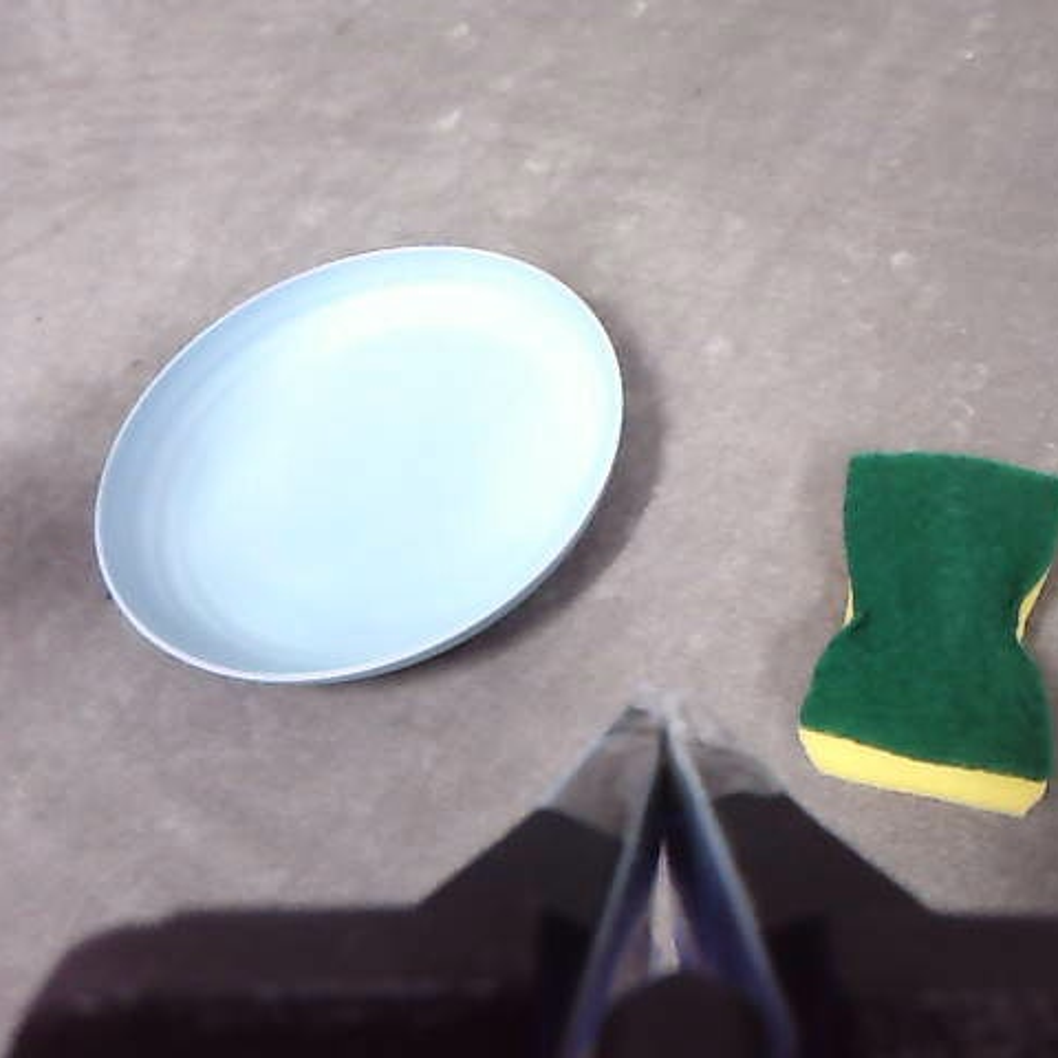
I'd like to know the width of the plate.
Answer:
Best guess: 19.7 cm.
the sponge vs the plate, which is further away
Answer:
The plate is further away.
How much is the distance from the plate at pixel (364, 459) to the sponge at pixel (937, 629)?
Answer:
Just about 22.8 cm.
